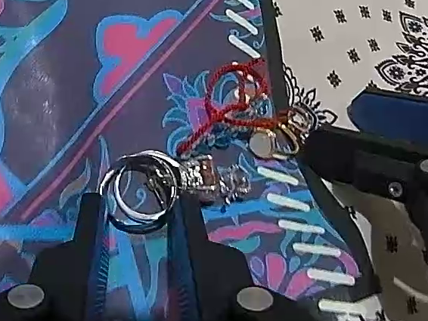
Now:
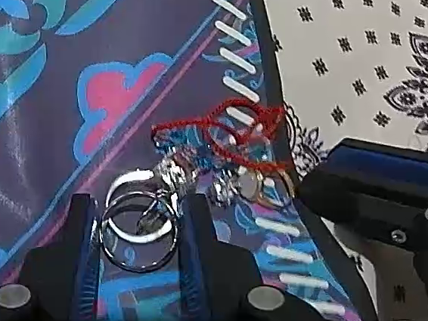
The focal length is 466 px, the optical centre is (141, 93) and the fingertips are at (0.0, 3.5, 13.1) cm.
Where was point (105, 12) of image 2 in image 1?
out of view
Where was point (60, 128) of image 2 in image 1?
[79, 70]
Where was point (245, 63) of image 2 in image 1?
[248, 25]
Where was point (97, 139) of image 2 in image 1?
[113, 83]
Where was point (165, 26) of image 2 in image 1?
out of view
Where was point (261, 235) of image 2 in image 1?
[262, 183]
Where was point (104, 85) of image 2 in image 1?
[120, 35]
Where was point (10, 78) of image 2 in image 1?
[34, 23]
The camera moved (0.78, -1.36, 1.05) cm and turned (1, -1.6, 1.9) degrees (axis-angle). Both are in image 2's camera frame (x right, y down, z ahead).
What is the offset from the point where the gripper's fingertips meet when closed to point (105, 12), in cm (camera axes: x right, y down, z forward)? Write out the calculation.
Same point in image 1: out of view, so can't triangulate
Depth by eye: about 14.9 cm
Right of the camera = (x - centre x) * depth / focal length = (105 - 141) * 14.9 / 466 = -1.2 cm
Down from the camera = (y - centre y) * depth / focal length = (12 - 93) * 14.9 / 466 = -2.6 cm
Offset = (right, down, depth) - fingertips = (-1.2, -2.6, 14.9) - (0.0, 3.5, 13.1) = (-1.2, -6.1, 1.8) cm
Is that point where the fingertips would close? no
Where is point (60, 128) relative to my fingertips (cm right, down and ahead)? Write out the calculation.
Same point in image 1: (79, 70)
Lens distortion: small
With the camera's turn undone = (79, 70) rotated by (-1, 1.6, -1.9) degrees = (92, 80)
Disparity in y = 80 - 128 = -48 px
Pixels from centre = 80 - 93 = -13 px
Depth = (focal length * move down - pixels from centre * move ahead) / disparity = (466 * (-1.36) - (-13) * 1.05) / (-48) = (-633.76 - (-13.65)) / (-48) = -620.11 / (-48) = 12.9 cm
Right of the camera = (x - centre x) * depth / focal length = (60 - 141) * 12.9 / 466 = -2.2 cm
Down from the camera = (y - centre y) * depth / focal length = (128 - 93) * 12.9 / 466 = 1.0 cm
Offset = (right, down, depth) - fingertips = (-2.2, 1.0, 12.9) - (0.0, 3.5, 13.1) = (-2.2, -2.5, -0.2) cm
Is that point where the fingertips would close? no
